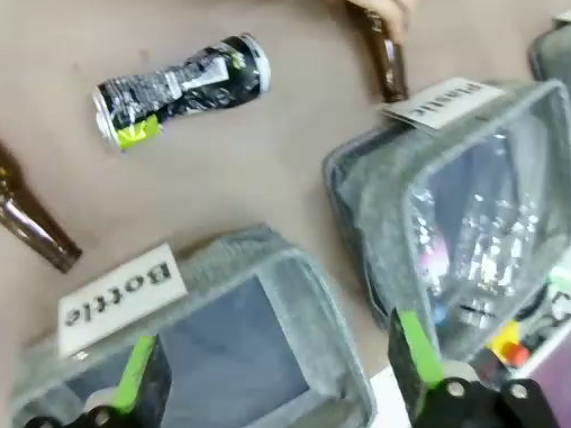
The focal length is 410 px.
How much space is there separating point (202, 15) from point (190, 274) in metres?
0.22

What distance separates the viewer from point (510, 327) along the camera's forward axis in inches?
26.75

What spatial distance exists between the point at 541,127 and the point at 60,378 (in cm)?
55.3

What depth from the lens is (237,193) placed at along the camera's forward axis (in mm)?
359

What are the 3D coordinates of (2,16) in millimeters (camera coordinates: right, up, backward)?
(-239, 173, -259)

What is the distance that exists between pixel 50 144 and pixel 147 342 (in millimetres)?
245

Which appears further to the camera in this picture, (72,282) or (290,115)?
(290,115)

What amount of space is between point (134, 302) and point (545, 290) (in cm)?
81.5

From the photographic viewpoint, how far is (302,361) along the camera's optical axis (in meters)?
0.40

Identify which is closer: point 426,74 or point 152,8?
point 152,8

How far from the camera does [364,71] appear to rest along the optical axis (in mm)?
387

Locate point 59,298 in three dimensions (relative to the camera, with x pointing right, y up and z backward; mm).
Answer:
(-197, -73, -313)

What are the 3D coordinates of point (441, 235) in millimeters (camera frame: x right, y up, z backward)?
(166, -22, -412)

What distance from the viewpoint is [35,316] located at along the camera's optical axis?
30.7 centimetres

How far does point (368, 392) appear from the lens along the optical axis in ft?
1.17

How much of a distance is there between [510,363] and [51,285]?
2.389 feet

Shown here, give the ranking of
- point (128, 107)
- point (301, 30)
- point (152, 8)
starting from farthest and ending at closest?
point (301, 30), point (152, 8), point (128, 107)

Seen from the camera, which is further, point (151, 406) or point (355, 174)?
point (355, 174)

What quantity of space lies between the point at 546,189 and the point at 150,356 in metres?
0.52

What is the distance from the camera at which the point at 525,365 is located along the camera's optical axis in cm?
73.2

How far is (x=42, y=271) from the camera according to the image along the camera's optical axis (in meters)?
0.30

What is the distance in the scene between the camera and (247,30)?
34.0 cm

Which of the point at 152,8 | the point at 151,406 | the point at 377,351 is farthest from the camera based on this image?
the point at 377,351
